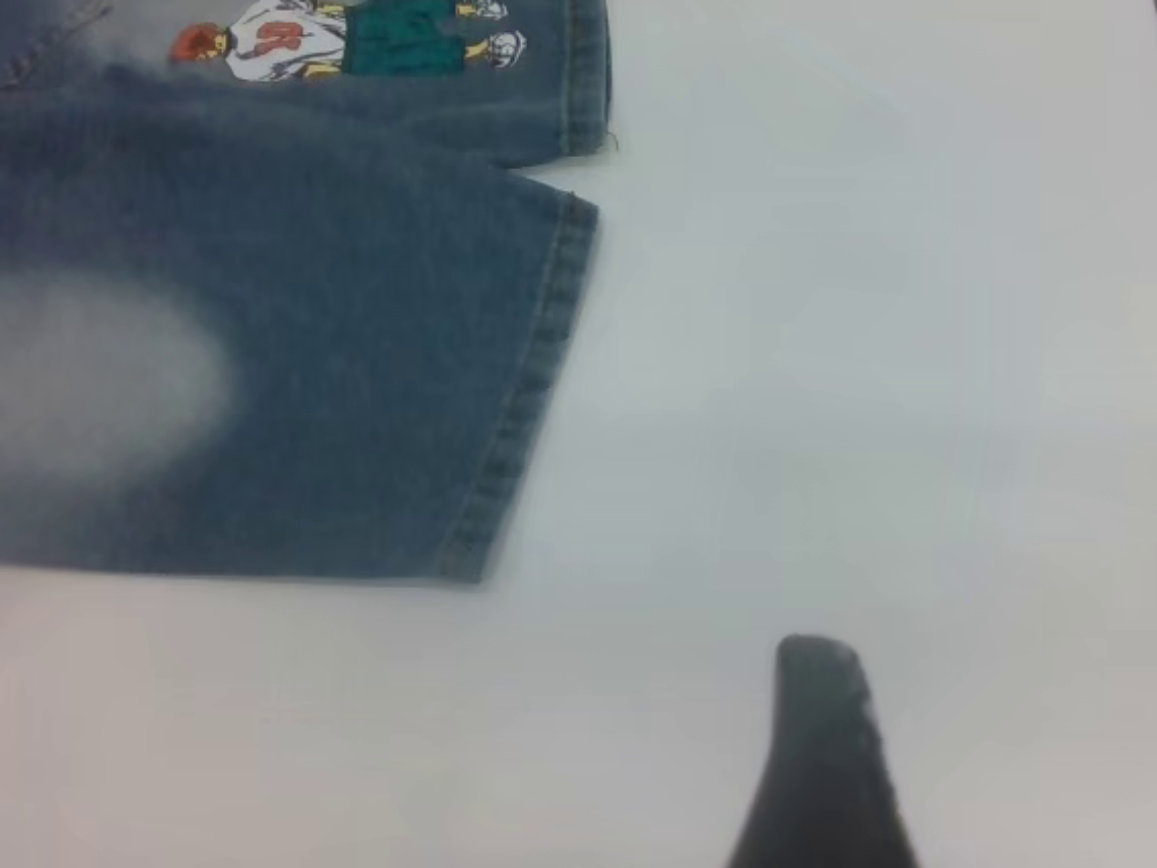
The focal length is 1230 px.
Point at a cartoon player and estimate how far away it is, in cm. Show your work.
Pixel: (291, 35)
Endpoints: (177, 39), (519, 33)
Apparent size = √((519 − 177)² + (39 − 33)²) = 342 px
True size ≈ 16.3 cm
Distance from the camera = focal length × true size / apparent size = 1230 × 16.3 / 342 = 58.6 cm
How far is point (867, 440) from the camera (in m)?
0.47
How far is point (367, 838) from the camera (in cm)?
39.5
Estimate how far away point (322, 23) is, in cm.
59.5
